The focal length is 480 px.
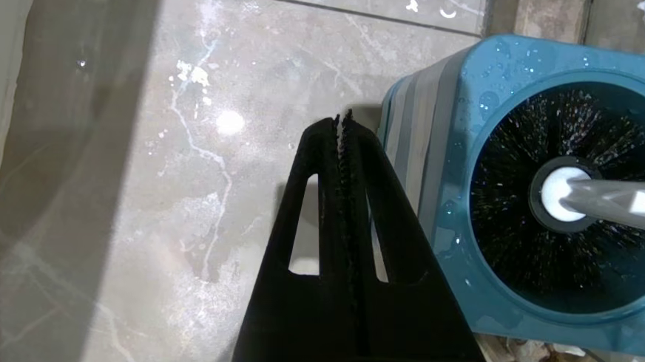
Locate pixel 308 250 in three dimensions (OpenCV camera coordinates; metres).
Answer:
(-0.011, 0.049, 0.344)

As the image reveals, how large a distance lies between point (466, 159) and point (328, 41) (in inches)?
7.34

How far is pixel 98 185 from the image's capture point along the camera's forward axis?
0.307 meters

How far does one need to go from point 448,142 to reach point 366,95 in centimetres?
17.2

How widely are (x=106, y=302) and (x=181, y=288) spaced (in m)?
0.052

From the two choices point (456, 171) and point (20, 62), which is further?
point (20, 62)

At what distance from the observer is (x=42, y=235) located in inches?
12.13

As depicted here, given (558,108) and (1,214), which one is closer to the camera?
(558,108)

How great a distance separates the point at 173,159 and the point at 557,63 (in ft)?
0.771

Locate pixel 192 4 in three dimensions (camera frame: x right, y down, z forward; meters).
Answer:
(-0.088, -0.119, 0.308)

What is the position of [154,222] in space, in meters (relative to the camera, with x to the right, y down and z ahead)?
(-0.114, 0.028, 0.314)

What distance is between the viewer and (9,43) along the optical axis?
0.288m

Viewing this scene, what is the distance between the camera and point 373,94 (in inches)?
12.72

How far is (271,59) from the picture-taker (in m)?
0.312

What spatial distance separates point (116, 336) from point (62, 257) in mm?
66

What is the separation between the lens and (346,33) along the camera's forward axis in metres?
0.316

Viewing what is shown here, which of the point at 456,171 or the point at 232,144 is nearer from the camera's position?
the point at 456,171

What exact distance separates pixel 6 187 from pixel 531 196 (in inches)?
12.32

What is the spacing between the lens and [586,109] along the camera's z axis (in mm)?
161

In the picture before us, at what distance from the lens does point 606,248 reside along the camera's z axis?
169 mm

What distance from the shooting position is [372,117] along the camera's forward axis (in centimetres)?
32.9
